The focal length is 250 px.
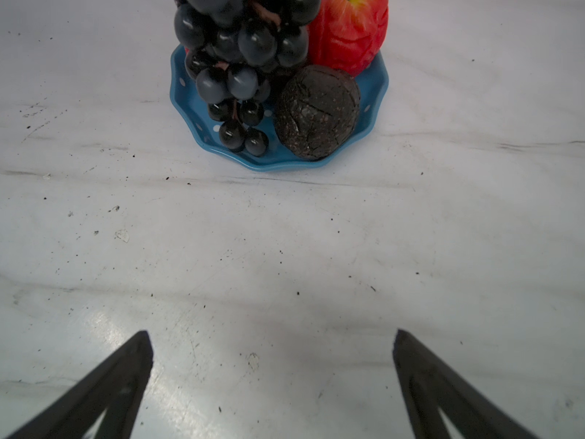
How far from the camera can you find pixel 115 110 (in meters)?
0.223

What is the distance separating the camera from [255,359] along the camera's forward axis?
0.174m

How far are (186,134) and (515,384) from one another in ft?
1.011

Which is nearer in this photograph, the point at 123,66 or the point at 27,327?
the point at 27,327

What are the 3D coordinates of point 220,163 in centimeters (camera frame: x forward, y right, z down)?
(21.4, -6.5, -4.7)

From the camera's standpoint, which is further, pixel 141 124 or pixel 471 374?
pixel 141 124

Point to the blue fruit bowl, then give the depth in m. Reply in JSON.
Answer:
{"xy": [271, 163], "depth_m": 0.201}

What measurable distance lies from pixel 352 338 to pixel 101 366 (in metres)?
0.155

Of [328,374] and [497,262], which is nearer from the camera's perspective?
[328,374]

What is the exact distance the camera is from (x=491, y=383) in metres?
0.182

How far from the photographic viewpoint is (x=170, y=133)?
21.9cm

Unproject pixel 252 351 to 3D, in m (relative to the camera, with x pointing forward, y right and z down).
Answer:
(0.175, -0.029, 0.087)

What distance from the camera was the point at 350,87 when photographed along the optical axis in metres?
0.174

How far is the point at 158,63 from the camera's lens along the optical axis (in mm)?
242

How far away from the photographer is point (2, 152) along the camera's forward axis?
0.203 meters

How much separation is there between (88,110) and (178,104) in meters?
0.107

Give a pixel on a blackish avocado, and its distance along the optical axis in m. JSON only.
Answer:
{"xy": [316, 111], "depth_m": 0.161}

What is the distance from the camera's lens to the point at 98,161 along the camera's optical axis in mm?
207

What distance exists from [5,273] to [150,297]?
0.396 ft
